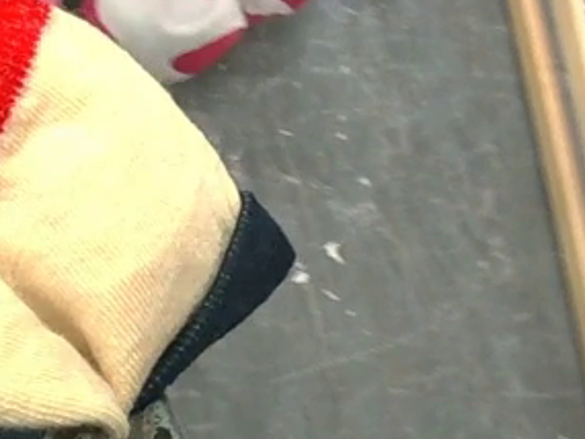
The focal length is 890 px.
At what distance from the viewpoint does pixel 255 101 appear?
452mm

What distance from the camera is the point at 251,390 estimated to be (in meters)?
0.392

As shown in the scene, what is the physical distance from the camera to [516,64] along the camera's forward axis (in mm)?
559

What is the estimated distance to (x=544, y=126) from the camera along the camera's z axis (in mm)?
535

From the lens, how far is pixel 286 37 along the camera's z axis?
477 millimetres

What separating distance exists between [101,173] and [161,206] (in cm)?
1.0

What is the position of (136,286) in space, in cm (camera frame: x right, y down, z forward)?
(-2.3, 1.0, 12.6)

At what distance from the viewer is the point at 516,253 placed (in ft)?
1.650

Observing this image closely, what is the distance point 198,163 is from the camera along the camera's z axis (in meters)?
0.141

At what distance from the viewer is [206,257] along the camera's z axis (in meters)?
0.138

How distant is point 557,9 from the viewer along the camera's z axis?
0.536 metres

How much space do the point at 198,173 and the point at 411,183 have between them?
0.352 metres

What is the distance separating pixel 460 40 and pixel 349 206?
0.471 feet

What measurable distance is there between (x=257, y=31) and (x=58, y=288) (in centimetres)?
36.2

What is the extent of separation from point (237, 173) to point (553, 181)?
194 mm

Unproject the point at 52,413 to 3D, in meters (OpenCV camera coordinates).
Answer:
(-0.032, 0.026, 0.112)

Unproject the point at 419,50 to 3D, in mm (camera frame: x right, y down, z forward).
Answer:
(67, -92, 523)
